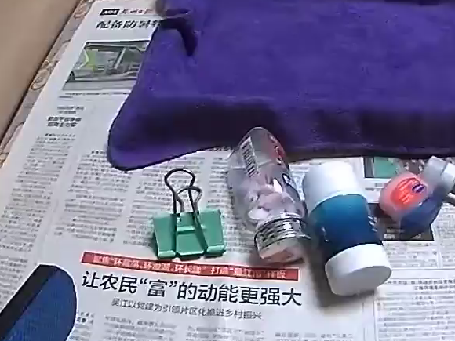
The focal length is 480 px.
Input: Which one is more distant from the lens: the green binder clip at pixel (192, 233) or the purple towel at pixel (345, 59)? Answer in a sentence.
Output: Of the green binder clip at pixel (192, 233) and the purple towel at pixel (345, 59), the one farther from the camera is the purple towel.
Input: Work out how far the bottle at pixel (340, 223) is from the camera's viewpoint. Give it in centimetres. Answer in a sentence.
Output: The bottle at pixel (340, 223) sits 26.1 cm from the camera.
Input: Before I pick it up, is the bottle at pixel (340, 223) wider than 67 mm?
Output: no
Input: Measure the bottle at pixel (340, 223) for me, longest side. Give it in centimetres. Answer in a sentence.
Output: In real life, the bottle at pixel (340, 223) is about 7.9 cm long.
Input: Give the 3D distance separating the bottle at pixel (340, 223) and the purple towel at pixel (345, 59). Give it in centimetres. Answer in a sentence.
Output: Measured in 3D, the distance from the bottle at pixel (340, 223) to the purple towel at pixel (345, 59) is 18.4 cm.
